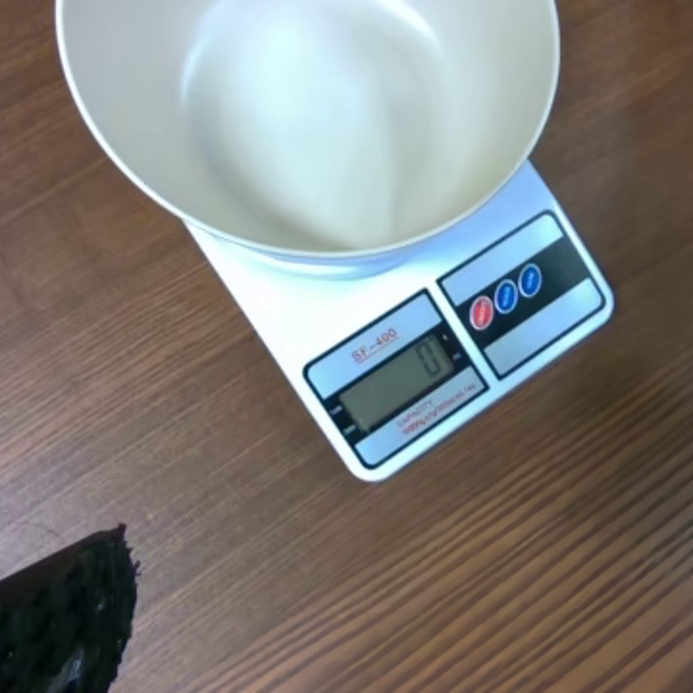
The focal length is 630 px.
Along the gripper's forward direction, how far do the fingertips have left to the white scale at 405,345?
Close to 7.3 in.
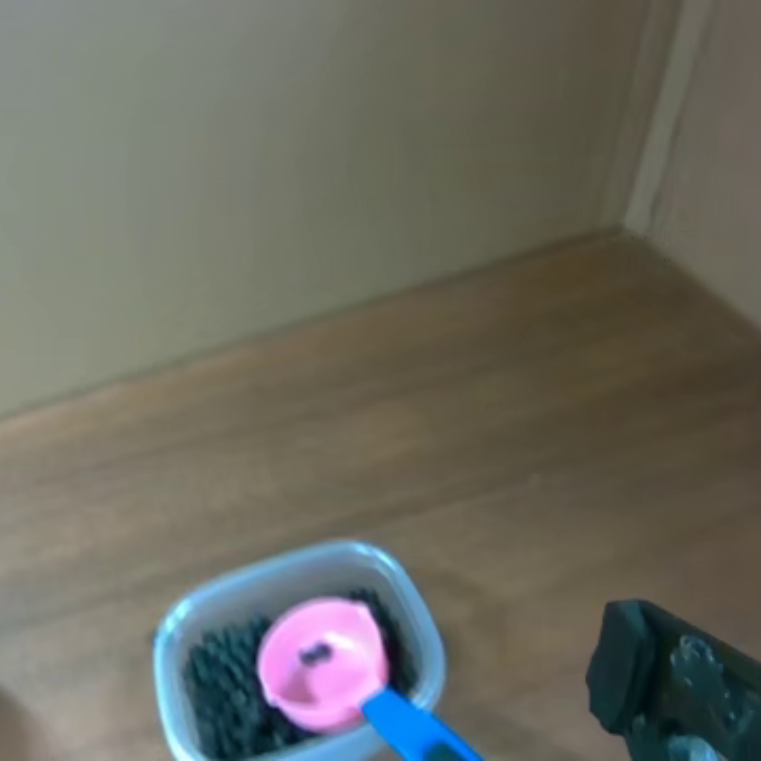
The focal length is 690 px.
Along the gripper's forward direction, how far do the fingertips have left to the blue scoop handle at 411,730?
Close to 6.5 in.
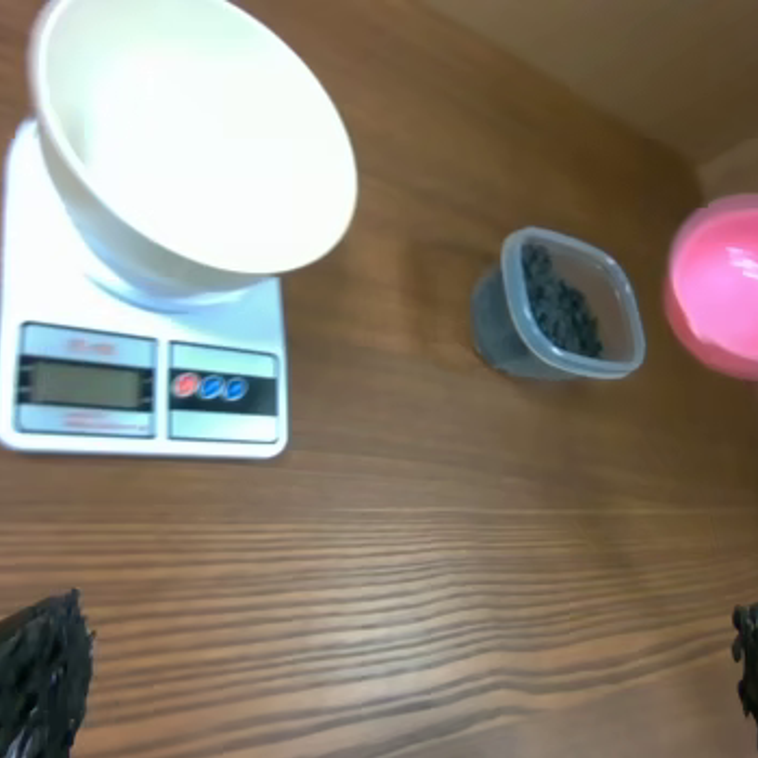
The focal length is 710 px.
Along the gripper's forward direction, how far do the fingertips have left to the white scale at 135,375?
Close to 10.4 in.
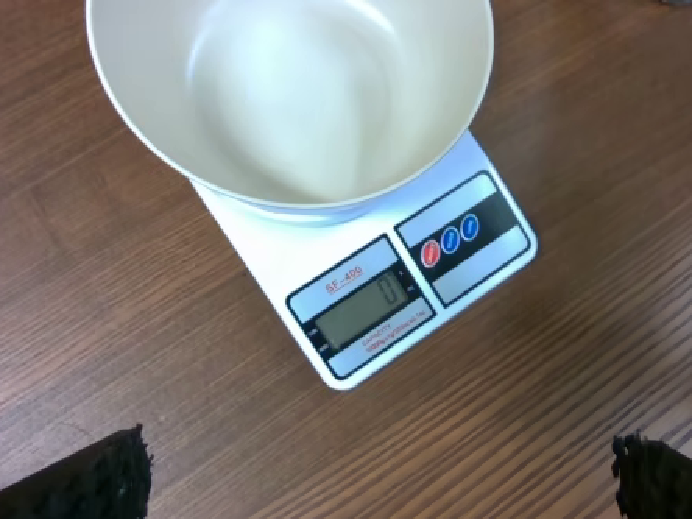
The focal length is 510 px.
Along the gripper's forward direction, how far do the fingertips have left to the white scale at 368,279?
Close to 7.2 in.
